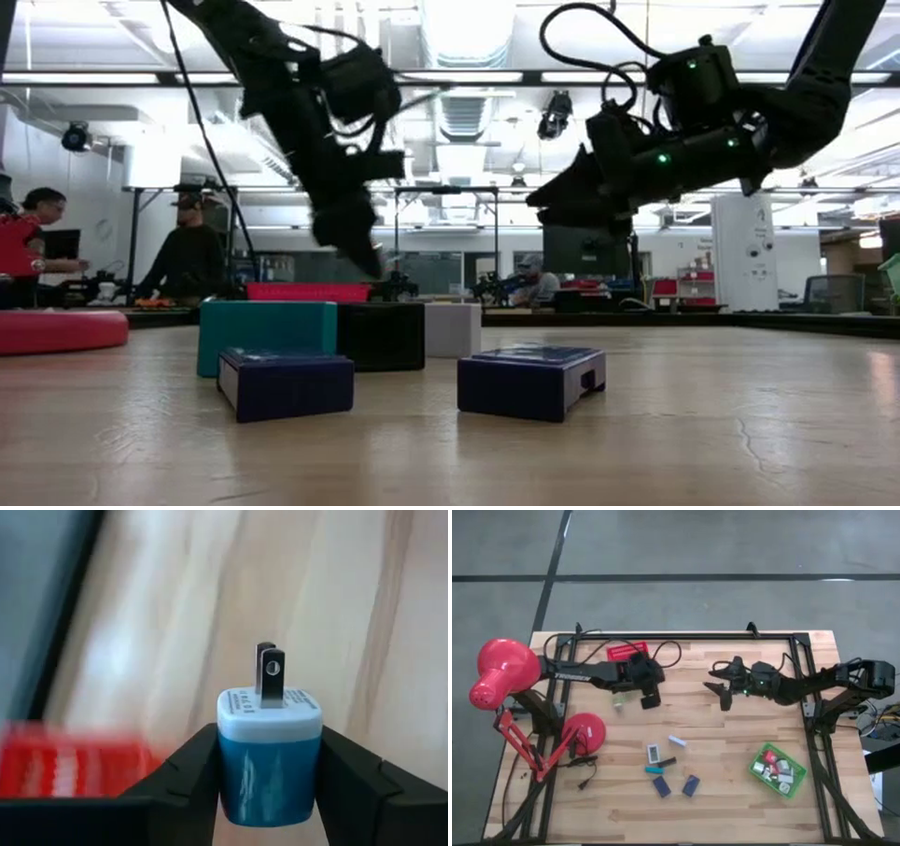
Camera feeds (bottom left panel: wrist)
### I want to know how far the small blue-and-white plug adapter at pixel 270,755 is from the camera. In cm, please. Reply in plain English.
Its depth is about 7.7 cm.

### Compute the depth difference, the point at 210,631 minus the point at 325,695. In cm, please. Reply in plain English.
It's 3.8 cm deeper.

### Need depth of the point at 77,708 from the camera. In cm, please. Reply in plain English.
It's roughly 24.1 cm from the lens.

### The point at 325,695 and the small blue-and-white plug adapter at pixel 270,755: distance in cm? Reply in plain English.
They're about 10.1 cm apart.

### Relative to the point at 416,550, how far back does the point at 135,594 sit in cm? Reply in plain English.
By about 7.8 cm.

